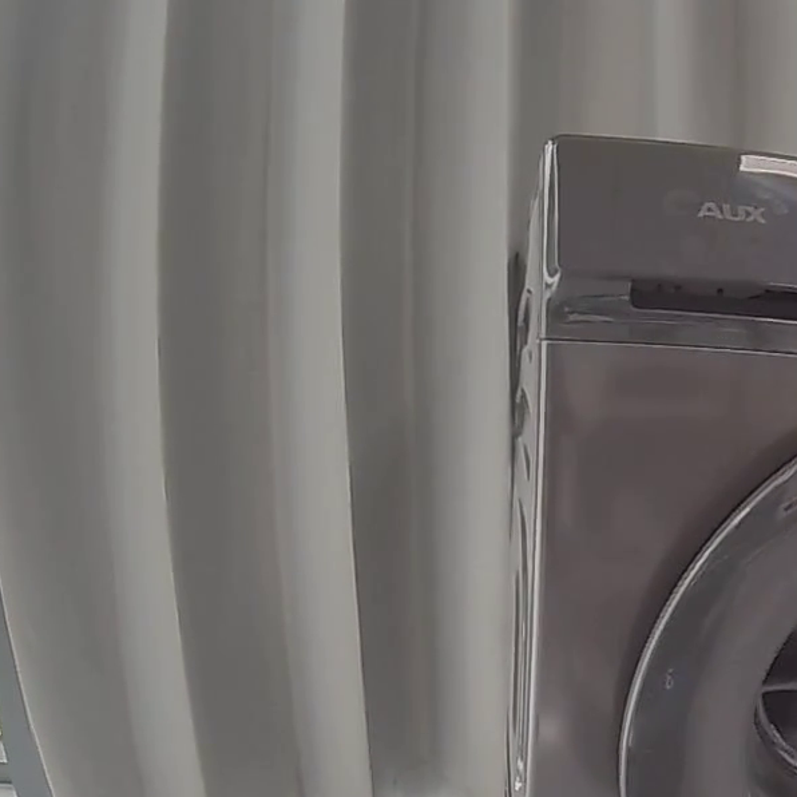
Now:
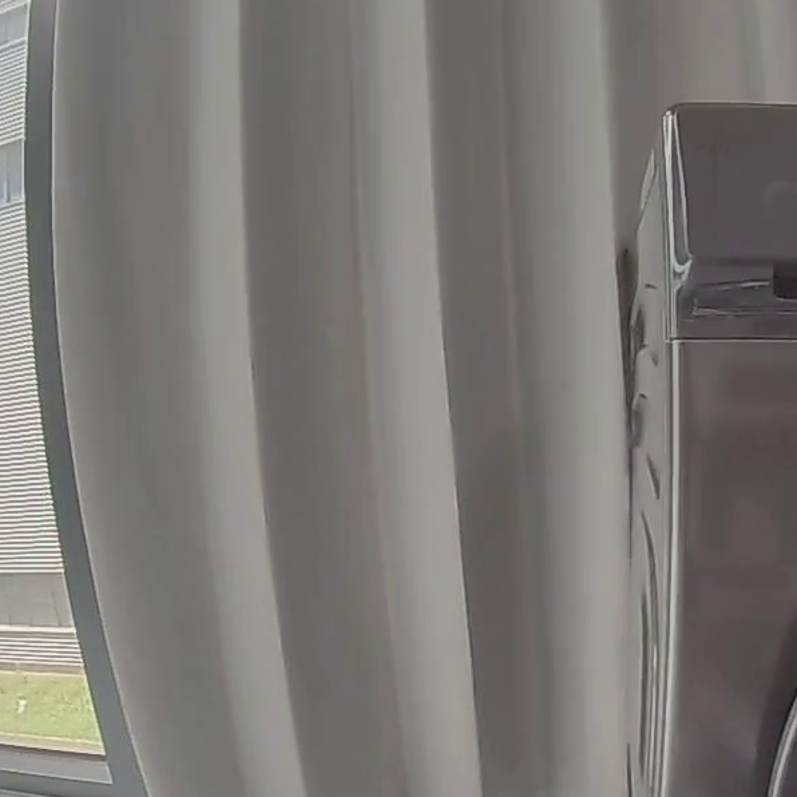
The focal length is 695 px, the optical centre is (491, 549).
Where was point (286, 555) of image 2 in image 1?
[182, 532]
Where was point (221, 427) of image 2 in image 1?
[121, 405]
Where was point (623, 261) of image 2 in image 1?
[514, 262]
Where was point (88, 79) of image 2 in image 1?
[7, 54]
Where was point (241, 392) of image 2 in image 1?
[142, 372]
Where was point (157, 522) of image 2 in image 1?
[54, 498]
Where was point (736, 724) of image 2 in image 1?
[603, 689]
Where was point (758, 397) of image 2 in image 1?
[616, 396]
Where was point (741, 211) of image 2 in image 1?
[608, 232]
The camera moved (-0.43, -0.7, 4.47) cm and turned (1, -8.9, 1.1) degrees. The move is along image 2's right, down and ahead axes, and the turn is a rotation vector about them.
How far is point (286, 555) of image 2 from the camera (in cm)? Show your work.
In image 1: (182, 532)
Lens distortion: too large to triangulate
Estimated depth ~ 77.2 cm
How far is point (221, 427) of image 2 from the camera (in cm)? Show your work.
In image 1: (121, 405)
Lens distortion: too large to triangulate
Estimated depth ~ 76.5 cm
